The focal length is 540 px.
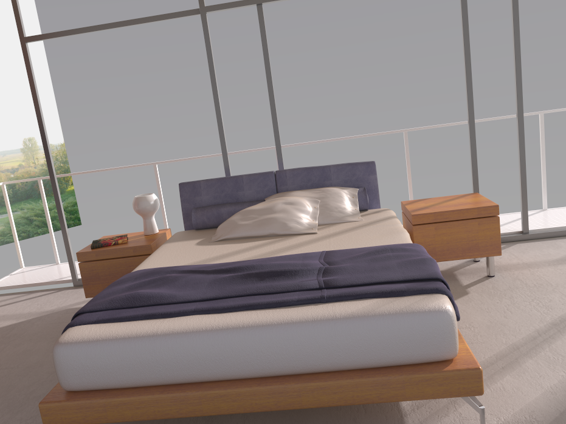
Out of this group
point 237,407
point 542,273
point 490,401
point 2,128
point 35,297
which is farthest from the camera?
point 2,128

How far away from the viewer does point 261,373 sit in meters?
2.36

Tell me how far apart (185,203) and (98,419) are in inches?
95.4

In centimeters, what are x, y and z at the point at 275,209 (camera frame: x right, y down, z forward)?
(-6, -2, 403)

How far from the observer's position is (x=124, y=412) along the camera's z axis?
2.40m

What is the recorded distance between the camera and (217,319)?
2.44 m

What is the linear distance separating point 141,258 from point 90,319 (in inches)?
64.1

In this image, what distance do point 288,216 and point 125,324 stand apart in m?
1.69

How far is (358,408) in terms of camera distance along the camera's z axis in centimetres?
261

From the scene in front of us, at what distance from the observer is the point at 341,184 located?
14.7 ft

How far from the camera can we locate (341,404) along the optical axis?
2.31 m

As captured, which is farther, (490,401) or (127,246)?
(127,246)

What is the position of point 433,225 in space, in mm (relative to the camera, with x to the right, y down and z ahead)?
(1119, 102, 4026)

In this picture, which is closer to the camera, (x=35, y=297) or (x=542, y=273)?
(x=542, y=273)

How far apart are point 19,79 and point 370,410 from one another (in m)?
22.8

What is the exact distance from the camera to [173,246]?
4.00 meters

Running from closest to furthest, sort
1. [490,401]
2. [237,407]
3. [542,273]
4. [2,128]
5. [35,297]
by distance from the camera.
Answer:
[237,407] → [490,401] → [542,273] → [35,297] → [2,128]

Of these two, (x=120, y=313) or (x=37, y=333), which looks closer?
(x=120, y=313)

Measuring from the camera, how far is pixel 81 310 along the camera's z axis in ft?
9.08

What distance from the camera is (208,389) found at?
7.72ft

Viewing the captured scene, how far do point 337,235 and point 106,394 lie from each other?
185 centimetres

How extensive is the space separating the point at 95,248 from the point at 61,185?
20.3 m

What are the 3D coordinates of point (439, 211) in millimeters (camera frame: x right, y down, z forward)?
(1157, -2, 4004)
